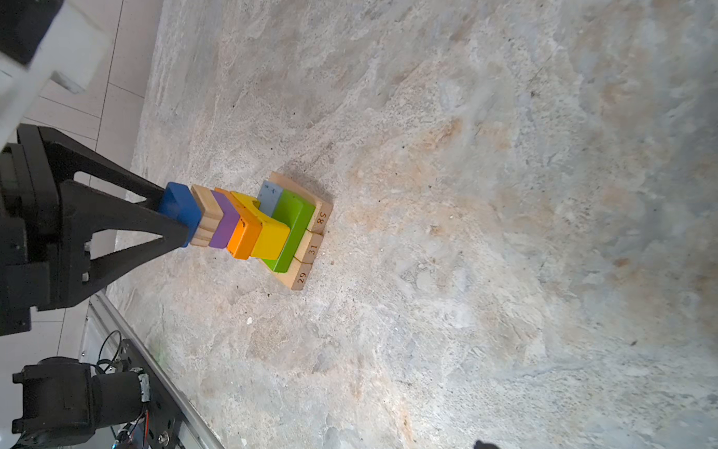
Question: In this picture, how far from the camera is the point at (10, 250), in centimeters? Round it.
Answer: 12 cm.

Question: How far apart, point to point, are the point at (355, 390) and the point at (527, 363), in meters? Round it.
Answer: 0.12 m.

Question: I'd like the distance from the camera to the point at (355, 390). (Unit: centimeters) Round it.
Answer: 26 cm.

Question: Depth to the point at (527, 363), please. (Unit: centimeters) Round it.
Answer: 20 cm.

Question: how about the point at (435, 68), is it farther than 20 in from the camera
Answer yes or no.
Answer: No.

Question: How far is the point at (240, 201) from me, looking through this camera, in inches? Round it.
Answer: 11 in.

